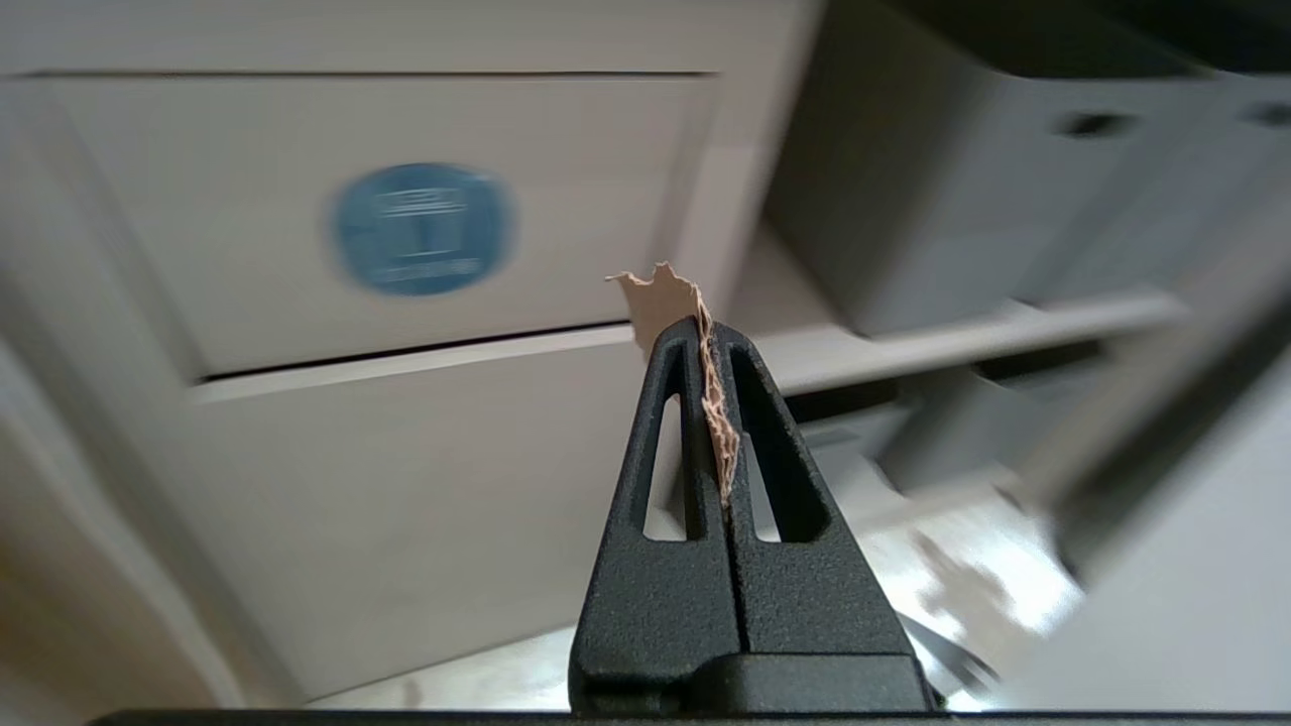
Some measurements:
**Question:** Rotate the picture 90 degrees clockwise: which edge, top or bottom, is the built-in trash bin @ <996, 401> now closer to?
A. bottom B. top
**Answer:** A.

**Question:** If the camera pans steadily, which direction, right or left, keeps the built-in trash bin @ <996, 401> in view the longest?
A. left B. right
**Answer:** B.

